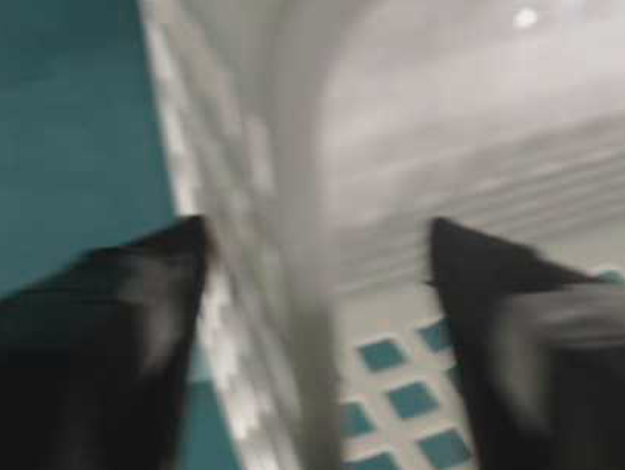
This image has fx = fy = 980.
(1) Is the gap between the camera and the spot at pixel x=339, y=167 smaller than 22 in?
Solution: yes
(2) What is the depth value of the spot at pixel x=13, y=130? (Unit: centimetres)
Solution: 20.4 cm
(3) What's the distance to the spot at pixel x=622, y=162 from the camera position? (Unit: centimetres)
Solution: 26.2 cm
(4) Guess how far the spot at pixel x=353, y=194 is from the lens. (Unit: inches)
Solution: 9.4 in
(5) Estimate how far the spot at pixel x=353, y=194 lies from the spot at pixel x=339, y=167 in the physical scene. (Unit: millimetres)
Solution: 9 mm
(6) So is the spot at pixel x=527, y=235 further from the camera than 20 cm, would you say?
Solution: yes
